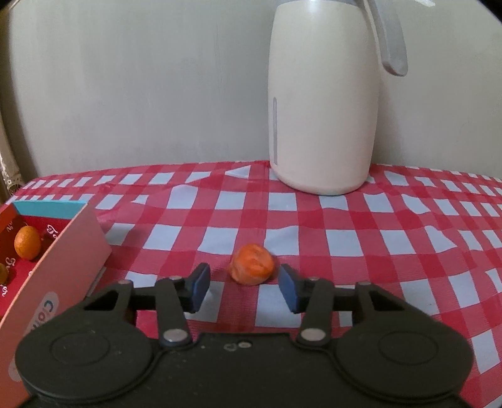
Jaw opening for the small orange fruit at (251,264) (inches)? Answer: 1.3 in
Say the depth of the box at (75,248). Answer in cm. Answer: 14.3 cm
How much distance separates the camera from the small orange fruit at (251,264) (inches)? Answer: 6.1 in
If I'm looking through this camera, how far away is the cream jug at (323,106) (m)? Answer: 0.194 m
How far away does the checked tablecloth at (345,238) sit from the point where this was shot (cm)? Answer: 19.2 cm
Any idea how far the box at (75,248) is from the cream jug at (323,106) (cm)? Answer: 24.2 cm
